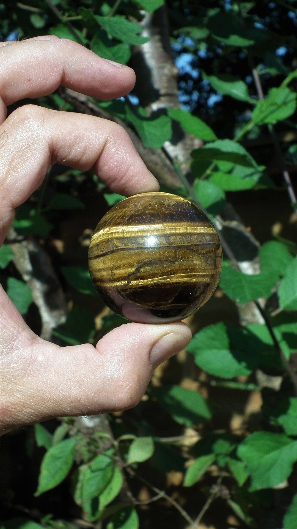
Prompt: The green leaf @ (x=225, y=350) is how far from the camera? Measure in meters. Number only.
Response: 0.405

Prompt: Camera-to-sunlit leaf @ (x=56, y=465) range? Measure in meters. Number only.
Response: 0.451

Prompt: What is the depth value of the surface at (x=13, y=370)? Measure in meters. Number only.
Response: 0.286

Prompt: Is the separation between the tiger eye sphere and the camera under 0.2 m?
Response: nope

